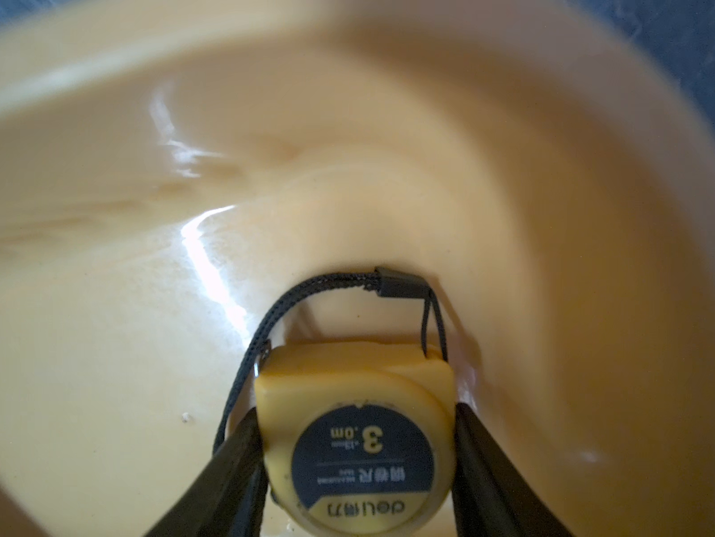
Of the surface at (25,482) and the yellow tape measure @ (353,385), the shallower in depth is the yellow tape measure @ (353,385).
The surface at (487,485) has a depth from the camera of 65 mm.
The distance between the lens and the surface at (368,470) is 78 mm.
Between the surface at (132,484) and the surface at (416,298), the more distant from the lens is the surface at (132,484).
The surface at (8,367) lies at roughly 105 mm from the camera.
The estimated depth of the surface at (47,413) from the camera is 111 mm.
